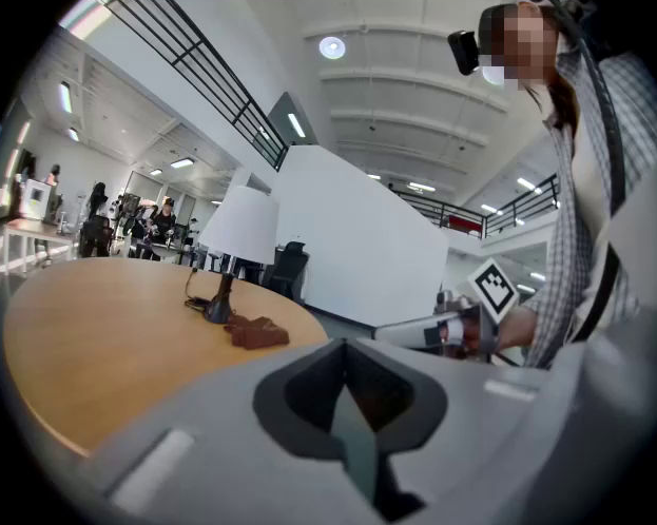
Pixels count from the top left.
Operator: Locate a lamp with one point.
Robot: (x=242, y=228)
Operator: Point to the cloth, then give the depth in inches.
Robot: (x=255, y=332), 13.1 inches
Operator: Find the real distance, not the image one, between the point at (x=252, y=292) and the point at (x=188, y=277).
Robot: 12.1 inches
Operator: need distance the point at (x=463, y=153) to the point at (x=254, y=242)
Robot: 240.6 inches
